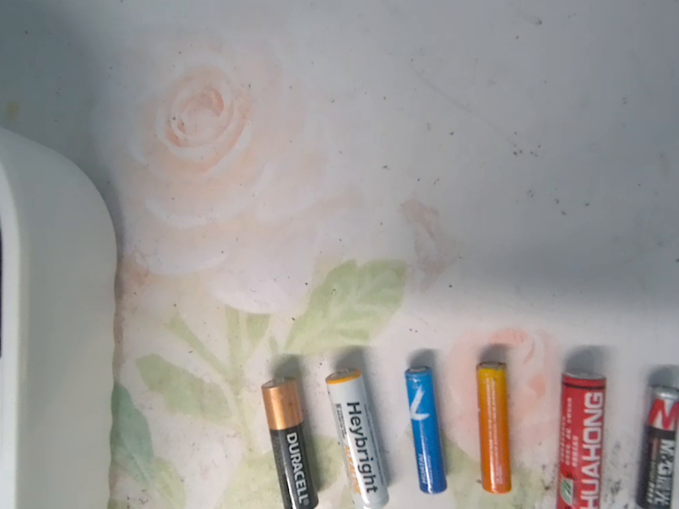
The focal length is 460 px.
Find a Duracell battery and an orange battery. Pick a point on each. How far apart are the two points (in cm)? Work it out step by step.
Duracell battery: at (281, 393), depth ≈ 17.4 cm
Orange battery: at (494, 418), depth ≈ 16.2 cm
Difference across the image ≈ 7.6 cm
Depth difference = 17.4 - 16.2 = 1.2 cm
Straight-line distance = sqrt(difference across the image^2 + depth difference^2) = sqrt(7.6^2 + 1.2^2) = 7.7 cm
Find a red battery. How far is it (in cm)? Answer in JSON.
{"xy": [580, 384], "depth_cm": 15.3}
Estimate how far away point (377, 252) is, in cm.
17.4
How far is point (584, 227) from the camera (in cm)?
15.9
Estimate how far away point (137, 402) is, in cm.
20.0
